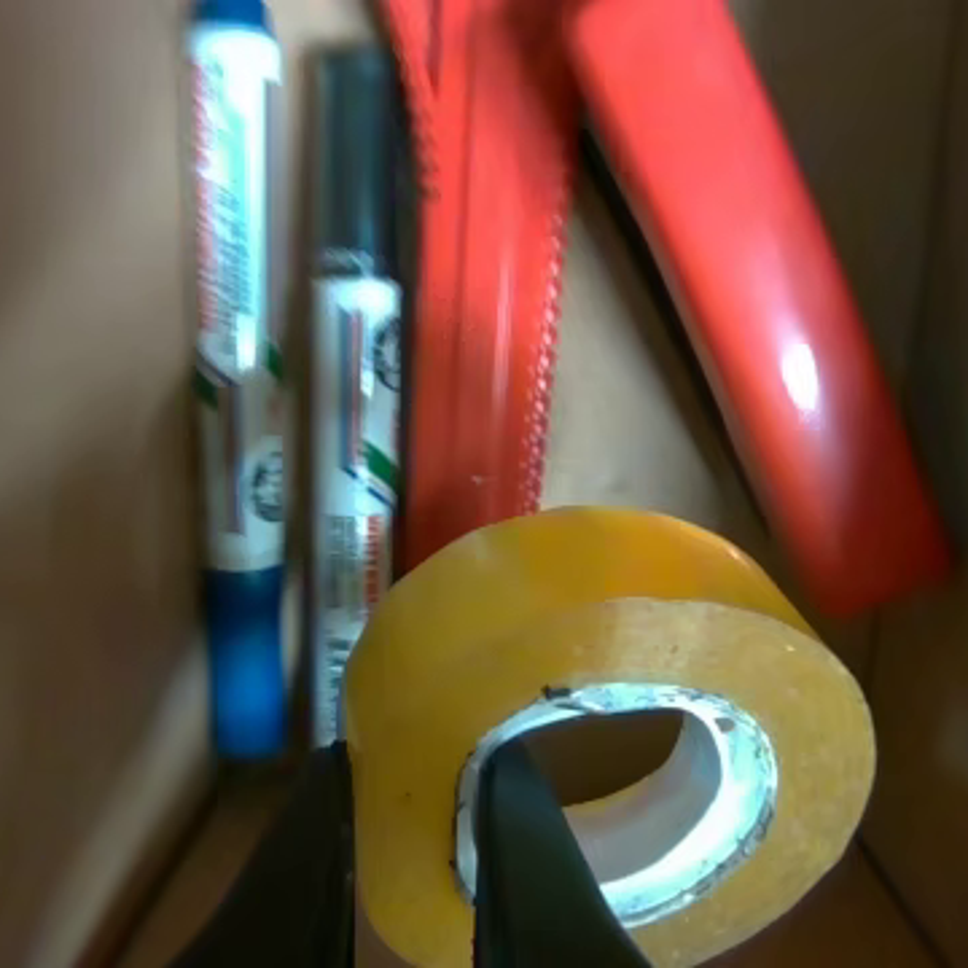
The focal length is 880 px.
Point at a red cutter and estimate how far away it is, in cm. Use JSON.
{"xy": [506, 57], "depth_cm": 14.3}
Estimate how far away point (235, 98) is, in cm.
14.7
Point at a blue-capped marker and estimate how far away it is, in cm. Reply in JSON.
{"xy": [232, 49], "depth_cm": 14.5}
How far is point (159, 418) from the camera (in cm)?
14.9
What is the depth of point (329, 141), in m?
0.151
